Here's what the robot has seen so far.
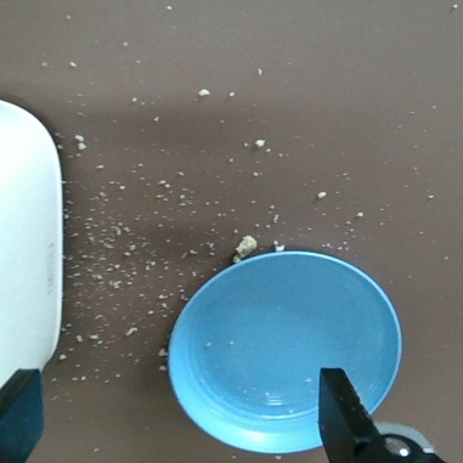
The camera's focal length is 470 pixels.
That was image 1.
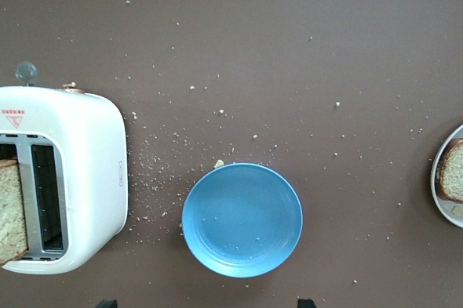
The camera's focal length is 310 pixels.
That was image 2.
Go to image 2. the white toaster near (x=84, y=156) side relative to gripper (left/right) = left
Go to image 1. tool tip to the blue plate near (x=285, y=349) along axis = 24.5 centimetres
